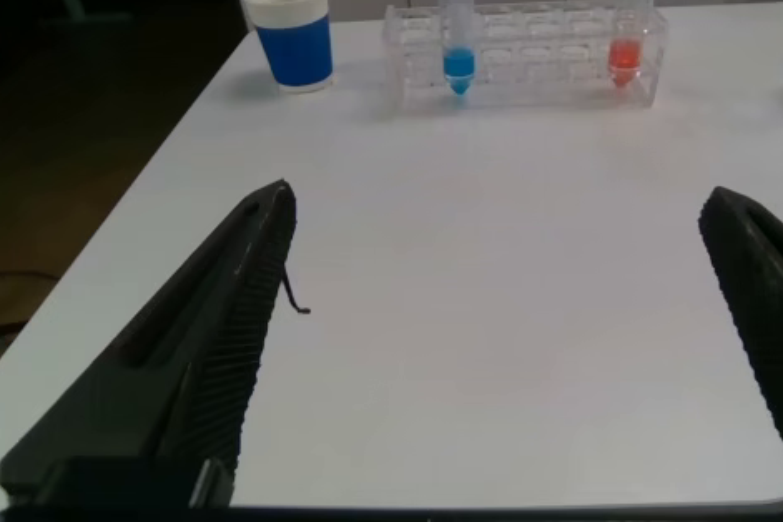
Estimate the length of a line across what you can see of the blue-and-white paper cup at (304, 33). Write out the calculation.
True size ≈ 6.4 cm
Opposite edges: (259, 37), (329, 32)
Apparent size = √((329 − 259)² + (37 − 32)²) = 70 px
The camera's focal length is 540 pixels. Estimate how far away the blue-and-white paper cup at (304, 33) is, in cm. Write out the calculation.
Depth = focal length × true size ÷ apparent size = 540 × 6.4 ÷ 70 = 49.4 cm
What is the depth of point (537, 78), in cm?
48.0
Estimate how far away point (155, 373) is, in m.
0.07
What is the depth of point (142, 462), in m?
0.06
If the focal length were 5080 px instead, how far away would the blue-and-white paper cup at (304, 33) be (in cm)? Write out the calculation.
Depth = focal length × true size ÷ apparent size = 5080 × 6.4 ÷ 70 = 464.5 cm
